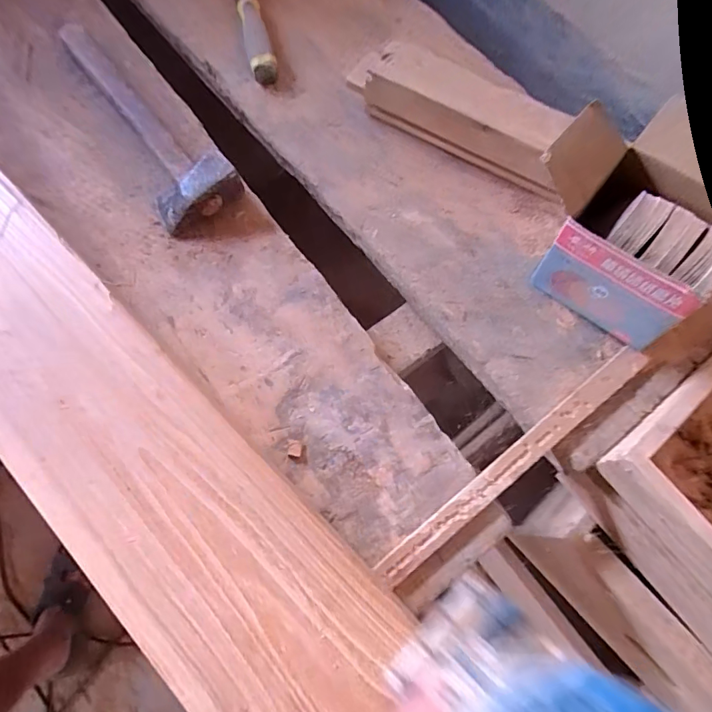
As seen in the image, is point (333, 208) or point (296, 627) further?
point (333, 208)

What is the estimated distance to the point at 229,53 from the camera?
65.9 centimetres

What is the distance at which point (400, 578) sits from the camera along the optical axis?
393 millimetres

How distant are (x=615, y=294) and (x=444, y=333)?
0.160 m

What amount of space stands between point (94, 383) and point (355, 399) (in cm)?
22.3

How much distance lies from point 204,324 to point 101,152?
27.8 centimetres

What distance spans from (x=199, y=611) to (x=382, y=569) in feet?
0.495

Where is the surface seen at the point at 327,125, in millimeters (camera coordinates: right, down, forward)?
(-35, -284, 581)

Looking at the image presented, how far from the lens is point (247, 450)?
0.349 metres

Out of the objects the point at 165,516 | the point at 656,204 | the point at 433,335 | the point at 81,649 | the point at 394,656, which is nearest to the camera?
the point at 394,656

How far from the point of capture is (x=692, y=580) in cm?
42.8

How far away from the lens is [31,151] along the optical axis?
0.566m

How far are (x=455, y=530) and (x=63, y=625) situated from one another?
829mm

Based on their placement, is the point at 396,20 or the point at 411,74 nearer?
the point at 411,74

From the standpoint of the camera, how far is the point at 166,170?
53.1 centimetres

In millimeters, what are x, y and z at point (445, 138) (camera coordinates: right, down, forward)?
(103, -251, 544)

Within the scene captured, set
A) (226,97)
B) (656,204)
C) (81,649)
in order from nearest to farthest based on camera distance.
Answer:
(656,204)
(226,97)
(81,649)

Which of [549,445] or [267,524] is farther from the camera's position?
[549,445]

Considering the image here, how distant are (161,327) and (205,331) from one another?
44 millimetres

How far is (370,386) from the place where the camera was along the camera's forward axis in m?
0.460

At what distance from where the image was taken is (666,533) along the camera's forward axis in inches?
16.48

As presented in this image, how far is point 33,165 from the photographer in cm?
55.6

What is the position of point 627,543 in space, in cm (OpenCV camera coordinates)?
(26.3, 18.2, 45.8)
